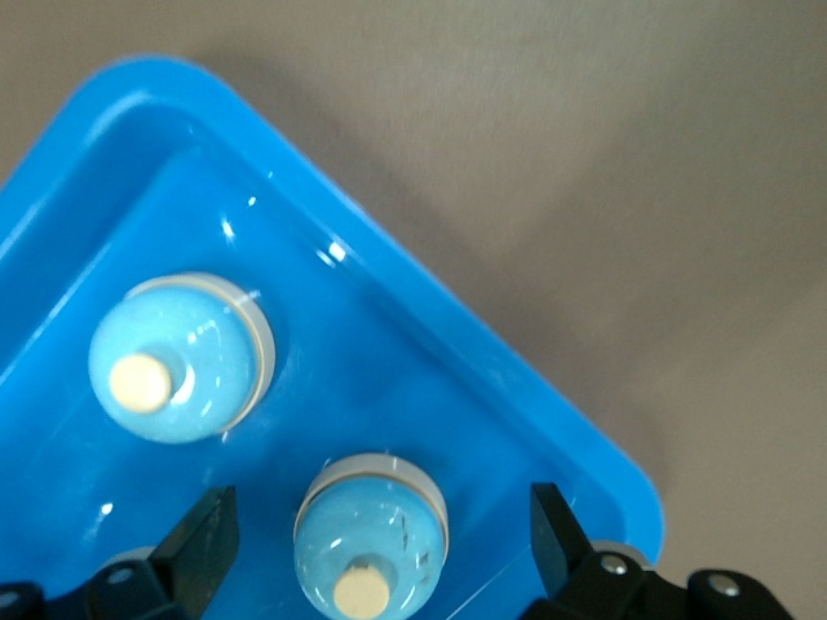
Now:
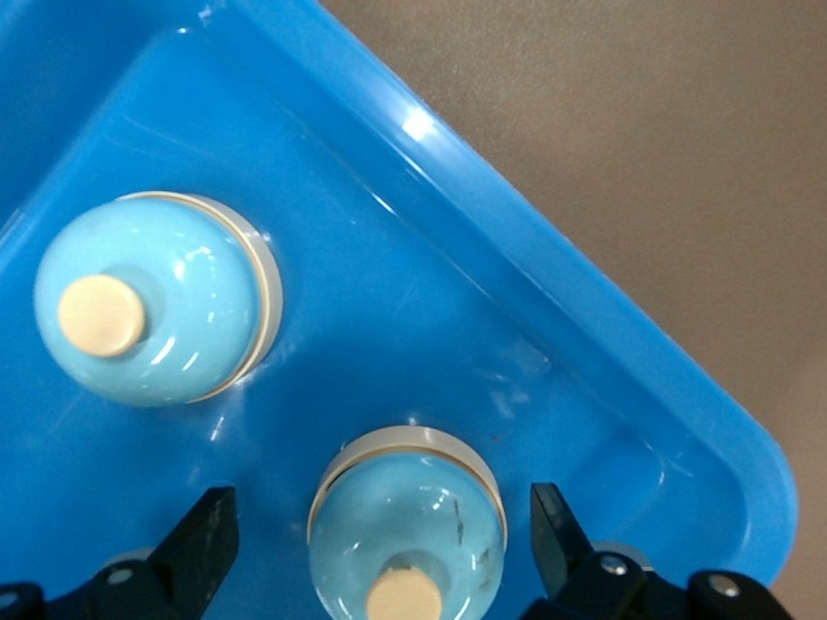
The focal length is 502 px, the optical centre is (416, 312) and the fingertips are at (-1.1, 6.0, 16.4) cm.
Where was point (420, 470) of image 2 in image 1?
[379, 492]
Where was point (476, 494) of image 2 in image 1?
[421, 510]
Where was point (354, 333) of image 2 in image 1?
[332, 381]
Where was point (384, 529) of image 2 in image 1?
[350, 536]
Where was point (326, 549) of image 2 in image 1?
[307, 549]
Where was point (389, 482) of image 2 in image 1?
[356, 500]
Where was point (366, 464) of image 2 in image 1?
[340, 484]
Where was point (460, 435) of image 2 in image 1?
[416, 461]
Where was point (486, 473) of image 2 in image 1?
[434, 492]
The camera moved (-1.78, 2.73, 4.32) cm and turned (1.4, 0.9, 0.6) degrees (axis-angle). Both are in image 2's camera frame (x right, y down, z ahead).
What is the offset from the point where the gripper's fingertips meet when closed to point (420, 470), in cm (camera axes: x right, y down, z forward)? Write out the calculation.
Match in image 1: (379, 492)
Lens distortion: small
With the camera's turn undone = (379, 492) rotated by (-1.4, -0.9, -0.6) degrees = (373, 507)
Disparity in x = 373 − 420 = -47 px
Pixels from centre = 373 − 416 = -43 px
Depth = (focal length × move right − pixels from centre × move ahead) / disparity = (502 × (-1.78) − (-43) × 4.32) / (-47) = (-893.56 − (-185.76)) / (-47) = -707.8 / (-47) = 15.1 cm
Right of the camera = (x − centre x) × depth / focal length = (420 − 416) × 15.1 / 502 = 0.1 cm
Down from the camera = (y − centre y) × depth / focal length = (470 − 312) × 15.1 / 502 = 4.8 cm
Offset = (right, down, depth) − fingertips = (0.1, 4.8, 15.1) − (-1.1, 6.0, 16.4) = (1.2, -1.2, -1.3) cm
If I closed now, would that point be between the fingertips? maybe
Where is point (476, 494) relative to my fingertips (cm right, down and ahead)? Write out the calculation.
Match in image 1: (421, 510)
Lens distortion: small
With the camera's turn undone = (421, 510) rotated by (-1.4, -0.9, -0.6) degrees = (415, 524)
Disparity in x = 415 − 476 = -61 px
Pixels from centre = 415 − 416 = -1 px
Depth = (focal length × move right − pixels from centre × move ahead) / disparity = (502 × (-1.78) − (-1) × 4.32) / (-61) = (-893.56 − (-4.32)) / (-61) = -889.24 / (-61) = 14.6 cm
Right of the camera = (x − centre x) × depth / focal length = (476 − 416) × 14.6 / 502 = 1.7 cm
Down from the camera = (y − centre y) × depth / focal length = (494 − 312) × 14.6 / 502 = 5.3 cm
Offset = (right, down, depth) − fingertips = (1.7, 5.3, 14.6) − (-1.1, 6.0, 16.4) = (2.8, -0.7, -1.8) cm
If I closed now, would that point be between the fingertips? maybe
